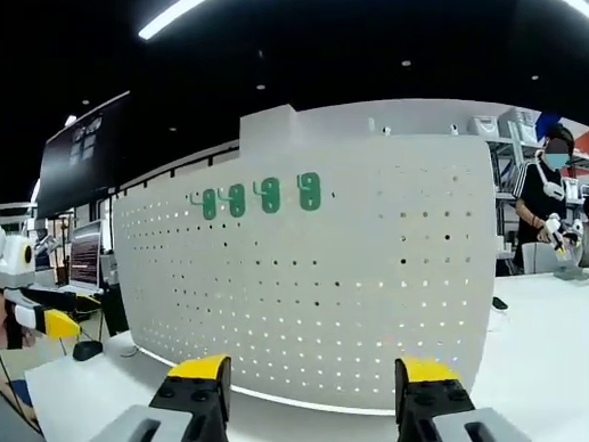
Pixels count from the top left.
I'd like to know the distance between the plate near (318,286) and the surface at (369,218).
Answer: 10.2cm
depth of the surface at (480,186)
Answer: 21.2cm
farther from camera: the surface at (237,263) than the plate near (318,286)? Answer yes or no.
Answer: yes
What's the camera depth reading for the surface at (459,120)?
Answer: 215.8cm
depth of the surface at (369,218)
Answer: 26.0cm
I'm trying to tell which is farther from the camera, the surface at (236,181) or the surface at (386,371).
Answer: the surface at (236,181)
